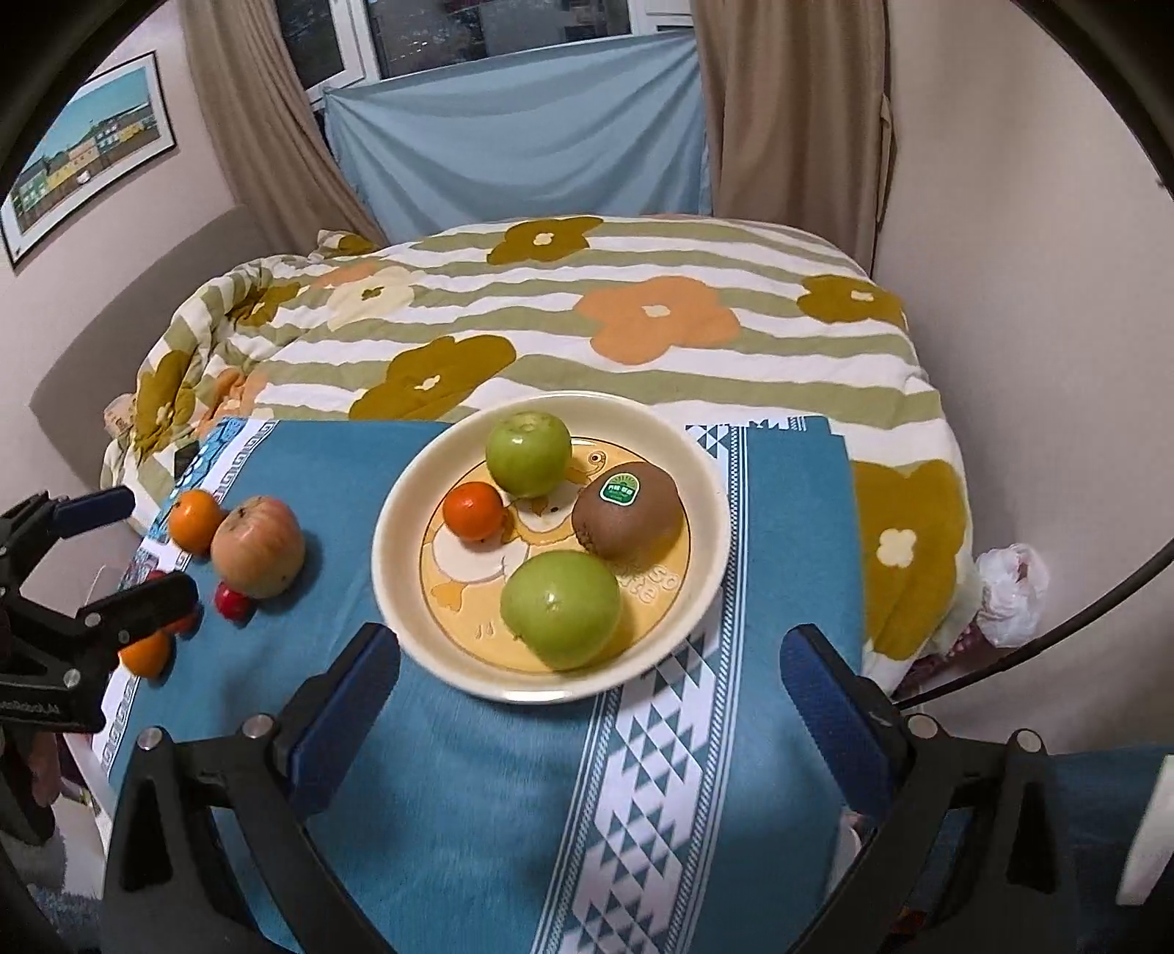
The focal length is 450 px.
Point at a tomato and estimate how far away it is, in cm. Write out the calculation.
Position in the image: (475, 511)
Endpoints: (444, 521), (502, 502)
Size in the image = sqrt((502 - 444)^2 + (521 - 502)^2) = 61 px
Real size: about 3.6 cm
Distance = focal length * real size / size in the image = 450 * 3.6 / 61 = 26.6 cm
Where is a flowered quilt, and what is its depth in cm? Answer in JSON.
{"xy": [703, 319], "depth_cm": 71.4}
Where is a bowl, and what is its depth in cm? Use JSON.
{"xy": [438, 588], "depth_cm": 25.2}
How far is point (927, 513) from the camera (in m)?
0.418
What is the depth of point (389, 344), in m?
0.816
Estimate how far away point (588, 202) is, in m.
1.261
